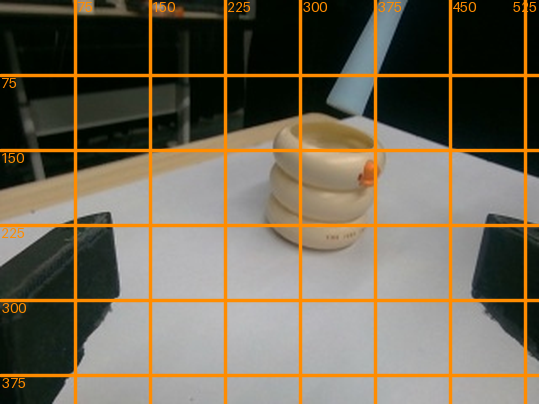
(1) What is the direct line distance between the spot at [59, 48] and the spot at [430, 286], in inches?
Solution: 66.2 in.
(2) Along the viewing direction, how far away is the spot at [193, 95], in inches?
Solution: 86.7 in.
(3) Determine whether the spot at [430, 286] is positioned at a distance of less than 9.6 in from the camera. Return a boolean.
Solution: False
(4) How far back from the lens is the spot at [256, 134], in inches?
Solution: 25.8 in.
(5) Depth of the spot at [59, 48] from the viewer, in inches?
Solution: 58.1 in.
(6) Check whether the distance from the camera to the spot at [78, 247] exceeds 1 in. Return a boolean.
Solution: True
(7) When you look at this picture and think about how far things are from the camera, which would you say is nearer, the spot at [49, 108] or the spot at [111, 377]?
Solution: The spot at [111, 377].
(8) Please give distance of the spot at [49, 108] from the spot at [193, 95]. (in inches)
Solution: 34.6 in.
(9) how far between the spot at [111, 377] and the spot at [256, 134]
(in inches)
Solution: 19.6 in.
